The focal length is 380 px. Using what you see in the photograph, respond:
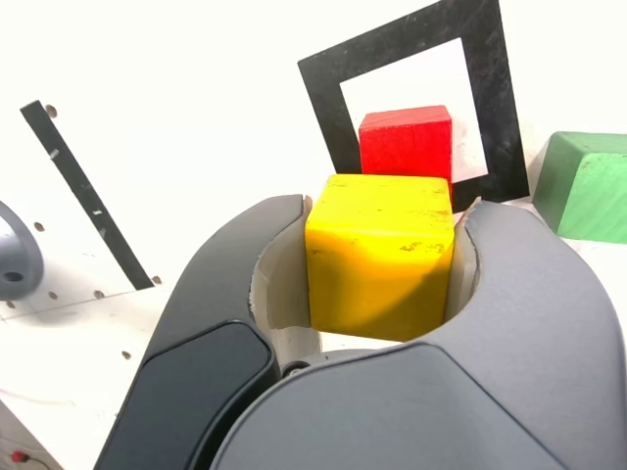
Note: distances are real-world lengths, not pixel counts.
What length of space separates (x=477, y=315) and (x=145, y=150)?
0.770ft

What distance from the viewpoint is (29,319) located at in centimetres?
35.6

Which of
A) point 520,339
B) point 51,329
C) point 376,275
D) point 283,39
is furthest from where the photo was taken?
point 51,329

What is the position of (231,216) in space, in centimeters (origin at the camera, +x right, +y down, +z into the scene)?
(-5.2, -1.2, 25.3)

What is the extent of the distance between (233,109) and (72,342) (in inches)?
11.22

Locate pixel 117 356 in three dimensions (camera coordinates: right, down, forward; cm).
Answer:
(-18.0, 11.3, 35.2)

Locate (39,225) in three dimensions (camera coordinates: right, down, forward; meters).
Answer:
(-0.213, -0.008, 0.298)

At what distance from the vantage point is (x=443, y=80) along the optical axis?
188mm

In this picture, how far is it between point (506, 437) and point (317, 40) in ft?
0.631

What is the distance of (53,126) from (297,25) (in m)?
0.179

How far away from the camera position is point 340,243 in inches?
4.01

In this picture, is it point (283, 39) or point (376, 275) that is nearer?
point (376, 275)

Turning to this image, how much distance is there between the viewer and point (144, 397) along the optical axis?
0.064 m

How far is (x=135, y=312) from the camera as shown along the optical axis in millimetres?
318

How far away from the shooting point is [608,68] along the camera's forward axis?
0.560ft

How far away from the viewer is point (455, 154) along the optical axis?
20.3 centimetres

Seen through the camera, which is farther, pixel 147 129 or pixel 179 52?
pixel 147 129

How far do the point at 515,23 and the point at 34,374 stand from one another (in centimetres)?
50.8

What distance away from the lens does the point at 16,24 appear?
0.745 feet

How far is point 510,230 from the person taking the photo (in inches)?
3.40

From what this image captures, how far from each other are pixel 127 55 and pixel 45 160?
0.107 meters

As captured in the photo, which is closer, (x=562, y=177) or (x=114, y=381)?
(x=562, y=177)

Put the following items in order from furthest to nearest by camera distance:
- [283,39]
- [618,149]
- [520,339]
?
[283,39], [618,149], [520,339]
